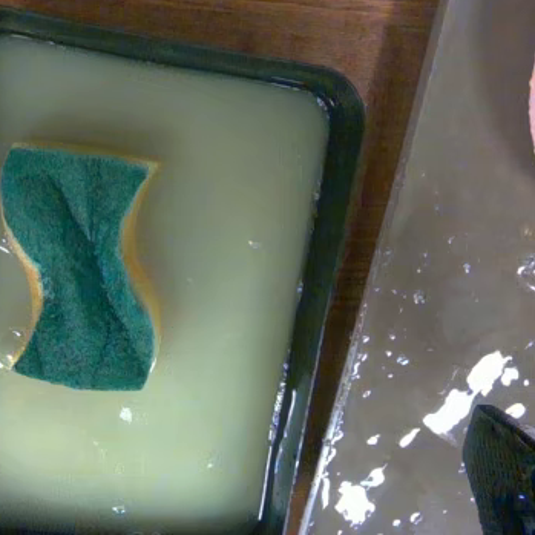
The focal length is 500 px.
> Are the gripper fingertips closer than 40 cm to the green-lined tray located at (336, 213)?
Yep.
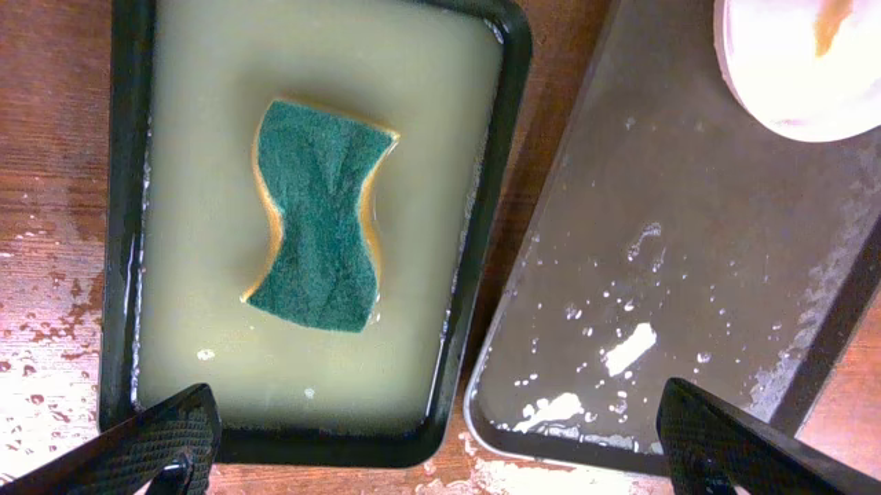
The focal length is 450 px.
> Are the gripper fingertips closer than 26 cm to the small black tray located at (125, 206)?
Yep.
